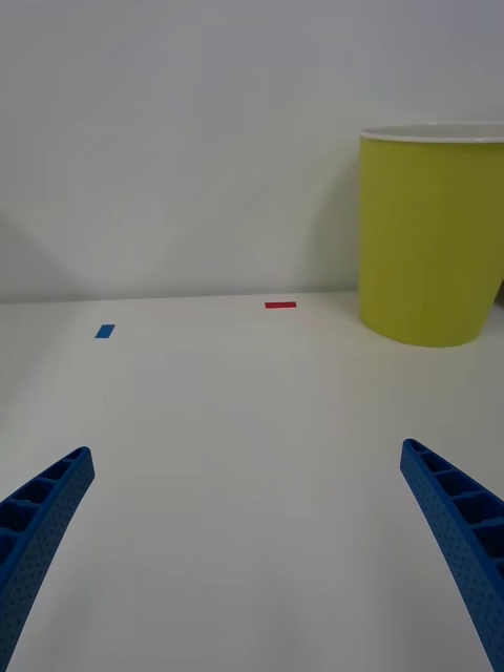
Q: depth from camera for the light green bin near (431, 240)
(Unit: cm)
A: Approximately 42.0 cm
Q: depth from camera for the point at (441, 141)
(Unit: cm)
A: Approximately 36.2 cm
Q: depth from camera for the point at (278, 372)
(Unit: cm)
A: Approximately 46.2 cm
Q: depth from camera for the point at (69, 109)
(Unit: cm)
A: Approximately 50.9 cm
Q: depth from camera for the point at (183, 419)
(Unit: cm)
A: Approximately 39.6 cm
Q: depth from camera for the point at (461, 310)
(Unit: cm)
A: Approximately 46.0 cm
